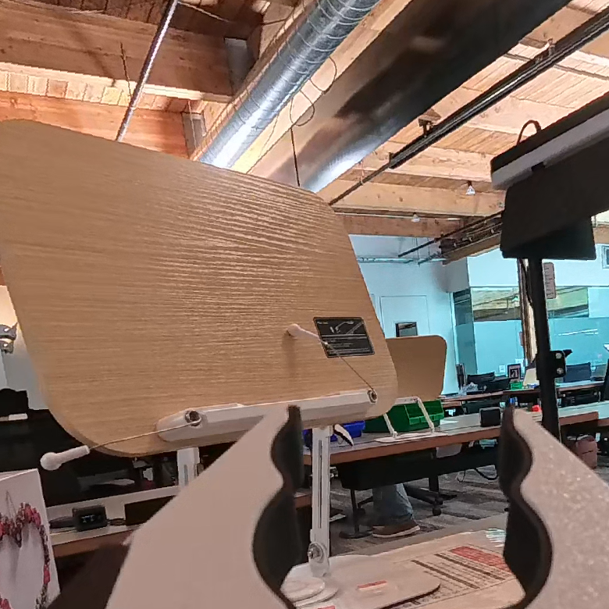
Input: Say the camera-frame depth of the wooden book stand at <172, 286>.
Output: 0.509 meters
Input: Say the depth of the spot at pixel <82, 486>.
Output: 2.777 meters
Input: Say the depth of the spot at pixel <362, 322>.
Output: 0.644 meters
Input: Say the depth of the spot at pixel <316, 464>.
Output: 0.576 meters
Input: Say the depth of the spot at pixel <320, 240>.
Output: 0.659 meters
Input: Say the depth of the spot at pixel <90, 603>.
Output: 0.080 meters
